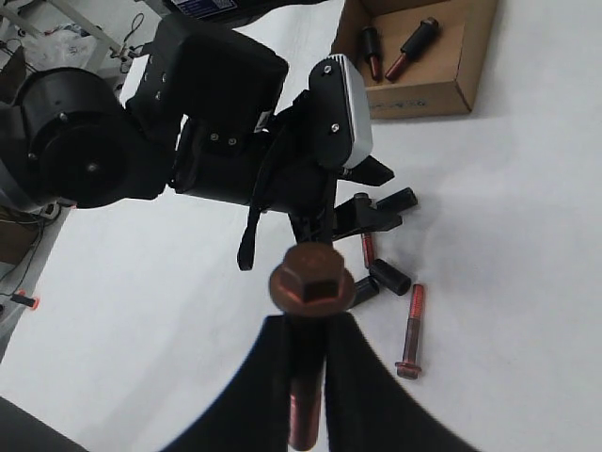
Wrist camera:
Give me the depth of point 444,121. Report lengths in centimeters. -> approx. 44.5 cm
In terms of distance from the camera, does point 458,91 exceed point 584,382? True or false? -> true
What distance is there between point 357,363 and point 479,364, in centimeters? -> approx. 29.2 cm
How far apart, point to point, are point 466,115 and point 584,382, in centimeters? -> approx. 24.1 cm
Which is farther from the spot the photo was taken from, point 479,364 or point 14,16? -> point 14,16
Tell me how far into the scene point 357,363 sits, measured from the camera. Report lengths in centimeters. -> approx. 9.0 cm
